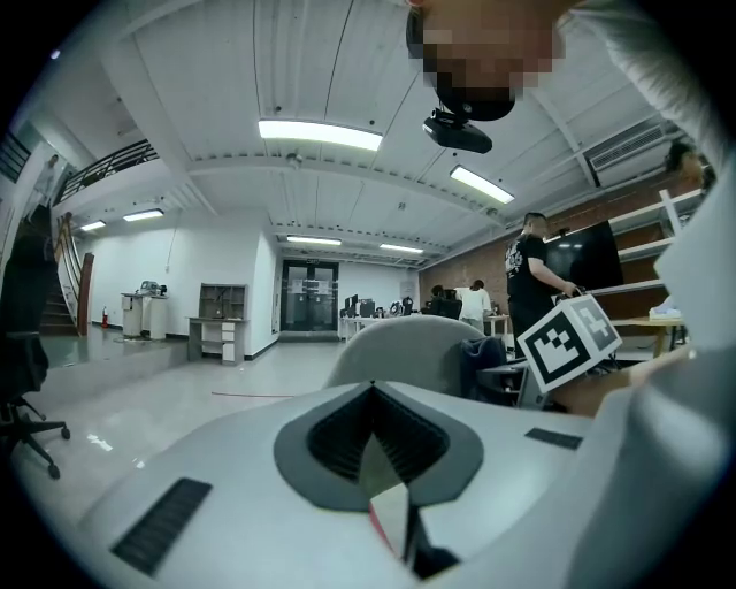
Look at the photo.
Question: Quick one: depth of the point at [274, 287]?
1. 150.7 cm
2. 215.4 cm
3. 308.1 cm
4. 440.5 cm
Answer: 4. 440.5 cm

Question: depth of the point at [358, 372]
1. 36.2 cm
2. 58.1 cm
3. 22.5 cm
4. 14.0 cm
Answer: 3. 22.5 cm

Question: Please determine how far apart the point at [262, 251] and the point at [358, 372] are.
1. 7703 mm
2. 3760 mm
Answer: 2. 3760 mm

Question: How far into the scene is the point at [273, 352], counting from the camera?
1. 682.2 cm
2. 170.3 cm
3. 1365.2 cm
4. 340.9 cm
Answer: 4. 340.9 cm

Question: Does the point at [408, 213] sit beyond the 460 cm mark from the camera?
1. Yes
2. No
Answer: 2. No

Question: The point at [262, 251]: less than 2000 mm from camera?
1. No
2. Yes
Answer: 1. No

